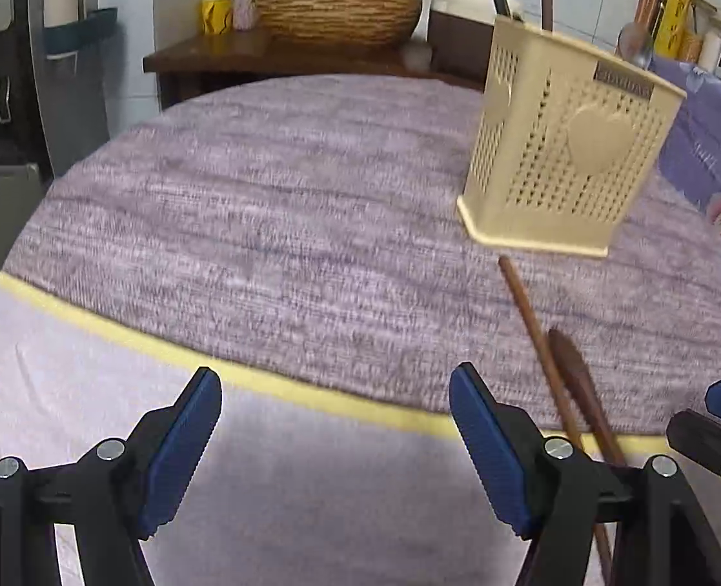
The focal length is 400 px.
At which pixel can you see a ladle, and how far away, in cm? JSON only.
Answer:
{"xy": [580, 382], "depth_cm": 18.8}

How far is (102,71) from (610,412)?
1.111 metres

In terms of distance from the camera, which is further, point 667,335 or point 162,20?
point 162,20

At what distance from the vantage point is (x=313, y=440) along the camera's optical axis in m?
0.162

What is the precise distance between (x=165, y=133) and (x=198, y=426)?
0.361 meters

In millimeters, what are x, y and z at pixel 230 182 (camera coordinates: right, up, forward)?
(-102, 86, 292)

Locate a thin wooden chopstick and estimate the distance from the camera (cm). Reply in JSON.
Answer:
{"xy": [538, 341], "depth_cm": 21.3}

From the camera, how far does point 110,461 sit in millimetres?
66

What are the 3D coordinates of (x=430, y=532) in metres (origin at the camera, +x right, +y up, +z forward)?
(0.030, -0.097, 0.139)

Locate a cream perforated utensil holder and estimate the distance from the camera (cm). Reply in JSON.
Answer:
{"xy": [567, 143], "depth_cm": 21.9}

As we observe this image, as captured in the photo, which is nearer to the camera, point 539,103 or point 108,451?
point 108,451

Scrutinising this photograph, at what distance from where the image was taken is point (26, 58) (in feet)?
1.450

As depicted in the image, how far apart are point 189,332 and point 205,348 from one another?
0.014 meters

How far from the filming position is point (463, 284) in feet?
0.798

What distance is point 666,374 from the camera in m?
0.206

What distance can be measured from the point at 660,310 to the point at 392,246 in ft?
0.742

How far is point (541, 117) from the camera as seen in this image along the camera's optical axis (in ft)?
0.675

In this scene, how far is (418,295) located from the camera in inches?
9.13

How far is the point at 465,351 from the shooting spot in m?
0.207

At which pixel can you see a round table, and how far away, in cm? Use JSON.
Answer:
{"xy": [270, 221], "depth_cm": 26.4}

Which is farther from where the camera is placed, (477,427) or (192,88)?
(192,88)
